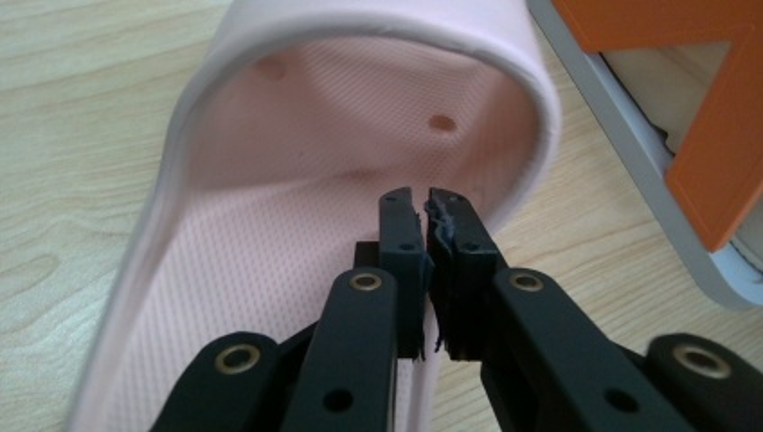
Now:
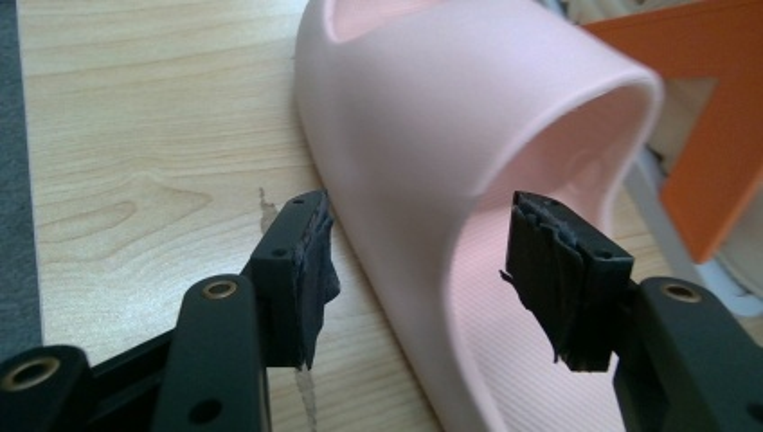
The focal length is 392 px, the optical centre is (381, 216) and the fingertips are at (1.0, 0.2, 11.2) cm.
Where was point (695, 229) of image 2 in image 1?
[709, 213]
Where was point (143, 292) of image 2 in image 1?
[74, 363]
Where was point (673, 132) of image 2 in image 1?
[678, 105]
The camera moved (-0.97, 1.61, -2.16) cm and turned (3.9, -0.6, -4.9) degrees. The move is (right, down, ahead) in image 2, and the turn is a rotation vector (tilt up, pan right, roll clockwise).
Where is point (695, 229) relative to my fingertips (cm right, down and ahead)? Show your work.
Same point in image 1: (709, 213)
Lens distortion: small
Without the rotation = (709, 213) rotated by (-3.9, 0.6, 4.9) degrees = (715, 268)
Parallax in y = 268 - 229 = 39 px
Pixels from centre = 268 - 216 = 52 px
Depth = (focal length * move down - pixels from centre * move ahead) / parallax = (392 * 1.61 - 52 * (-2.16)) / 39 = (631.12 - (-112.32)) / 39 = 743.44 / 39 = 19.1 cm
Right of the camera: about 15.5 cm
Down from the camera: about 0.7 cm
From the fingertips = (right, down, depth) - fingertips = (15.5, 0.7, 19.1) - (1.0, 0.2, 11.2) = (14.5, 0.5, 7.9) cm
If I closed now, would that point be between the fingertips? no
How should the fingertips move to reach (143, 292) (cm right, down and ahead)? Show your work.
Same point in image 1: (74, 363)
Lens distortion: small
Without the rotation = (74, 363) rotated by (-3.9, 0.6, 4.9) degrees = (60, 365)
Parallax in x = 60 - 143 = -83 px
Pixels from centre = 60 - 381 = -321 px
Depth = (focal length * move right - pixels from centre * move ahead) / parallax = (392 * (-0.97) - (-321) * (-2.16)) / (-83) = (-380.24 - 693.36) / (-83) = -1073.6 / (-83) = 12.9 cm
Right of the camera = (x - centre x) * depth / focal length = (143 - 381) * 12.9 / 392 = -7.8 cm
Down from the camera = (y - centre y) * depth / focal length = (292 - 216) * 12.9 / 392 = 2.5 cm
From the fingertips = (right, down, depth) - fingertips = (-7.8, 2.5, 12.9) - (1.0, 0.2, 11.2) = (-8.8, 2.3, 1.7) cm
If I closed now, would that point be between the fingertips? no
